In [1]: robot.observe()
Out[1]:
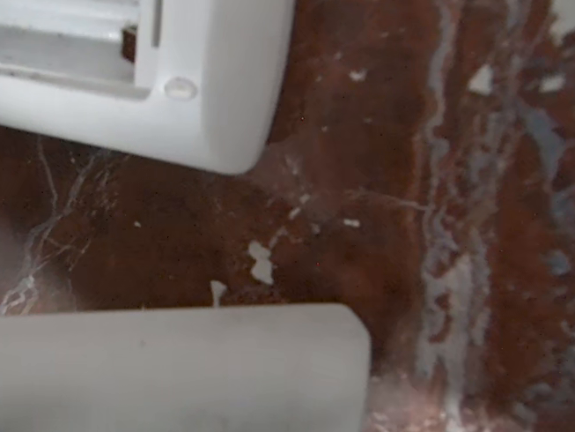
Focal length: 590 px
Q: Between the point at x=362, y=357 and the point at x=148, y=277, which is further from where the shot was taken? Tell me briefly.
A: The point at x=148, y=277 is deeper.
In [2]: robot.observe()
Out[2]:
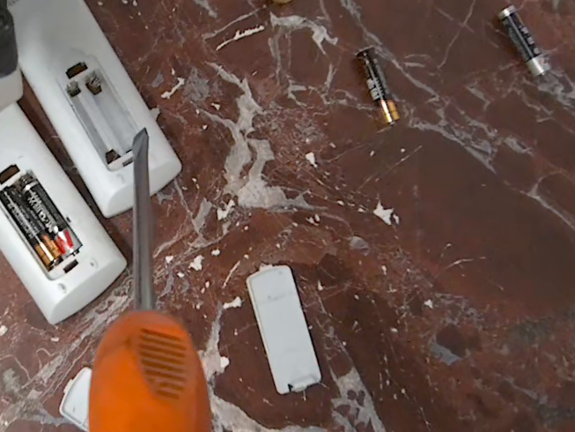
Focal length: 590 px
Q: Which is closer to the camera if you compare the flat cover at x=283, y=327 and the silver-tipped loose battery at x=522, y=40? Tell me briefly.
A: That's the flat cover.
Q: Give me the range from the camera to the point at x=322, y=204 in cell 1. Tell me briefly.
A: 12.2 centimeters.
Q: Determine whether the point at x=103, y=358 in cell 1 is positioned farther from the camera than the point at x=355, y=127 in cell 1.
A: no
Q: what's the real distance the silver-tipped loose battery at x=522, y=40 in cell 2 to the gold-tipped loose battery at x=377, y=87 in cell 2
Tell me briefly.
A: Just about 9.8 centimeters.
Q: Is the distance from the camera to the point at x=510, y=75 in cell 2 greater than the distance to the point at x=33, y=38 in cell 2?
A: yes
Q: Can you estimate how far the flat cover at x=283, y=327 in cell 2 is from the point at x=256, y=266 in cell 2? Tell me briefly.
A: Approximately 3.3 centimeters.
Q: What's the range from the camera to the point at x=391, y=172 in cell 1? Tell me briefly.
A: It's roughly 11.7 centimeters from the lens.
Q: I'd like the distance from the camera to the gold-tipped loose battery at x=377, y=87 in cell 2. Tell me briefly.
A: It's roughly 36.3 centimeters from the lens.
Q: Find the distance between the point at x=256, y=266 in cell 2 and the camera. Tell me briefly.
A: About 33.6 centimeters.
